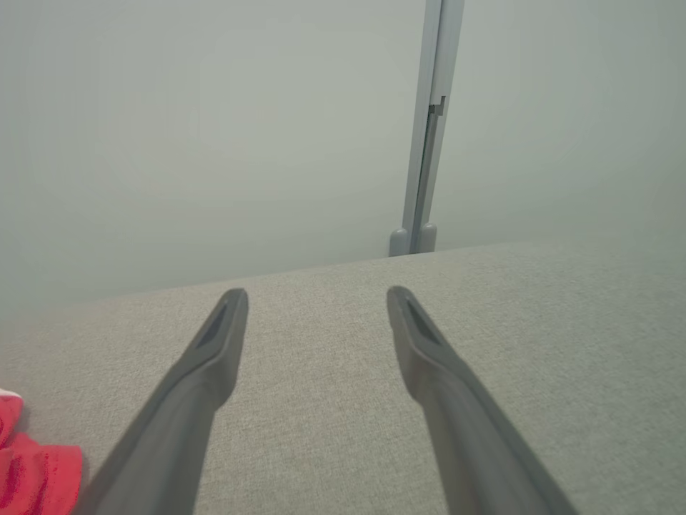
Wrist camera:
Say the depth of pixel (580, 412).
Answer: approx. 218 millimetres
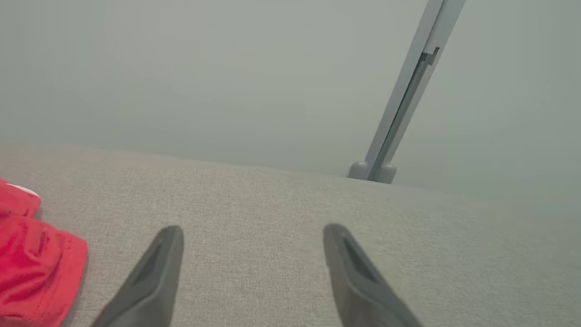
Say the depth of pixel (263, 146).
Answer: approx. 790 millimetres
